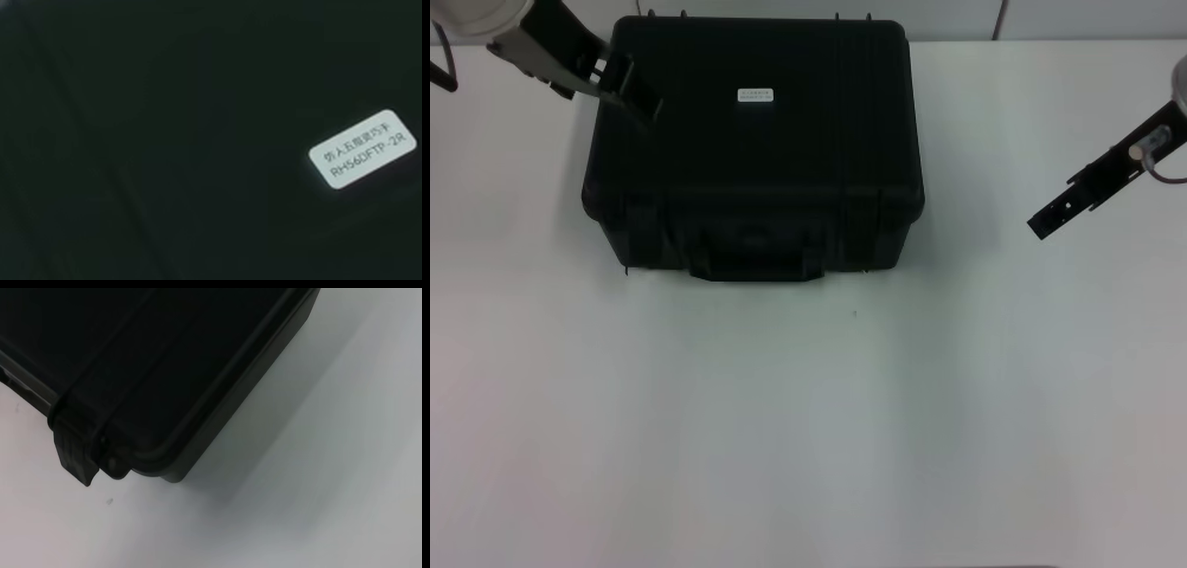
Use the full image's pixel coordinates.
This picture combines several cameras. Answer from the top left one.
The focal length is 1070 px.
Prompt: What's the minimum gripper opening that fits around the label @ (361, 151)? Give it in centimetres.
Response: About 1.5 cm

Prompt: Can you tell how far the label @ (361, 151) is from the camera? Give it in centimetres.
Response: About 32.0 cm

